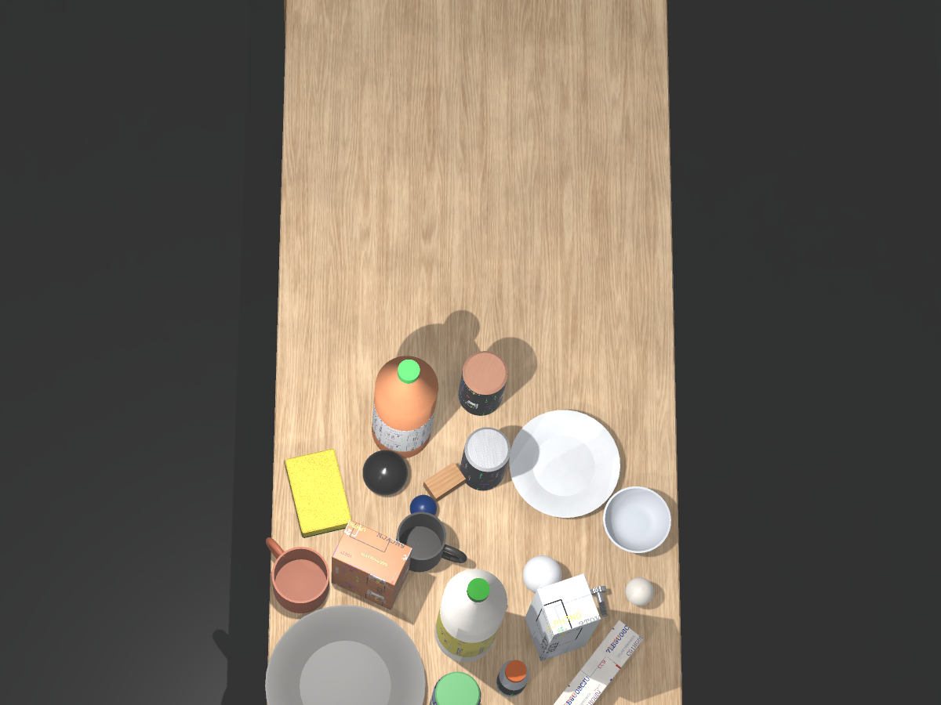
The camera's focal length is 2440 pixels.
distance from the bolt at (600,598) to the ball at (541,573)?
approximately 0.10 meters
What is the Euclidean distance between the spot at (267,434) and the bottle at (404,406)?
approximately 1.20 meters
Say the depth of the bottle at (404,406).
approximately 3.37 meters
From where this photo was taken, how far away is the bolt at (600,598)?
approximately 3.54 meters
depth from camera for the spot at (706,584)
approximately 4.50 meters
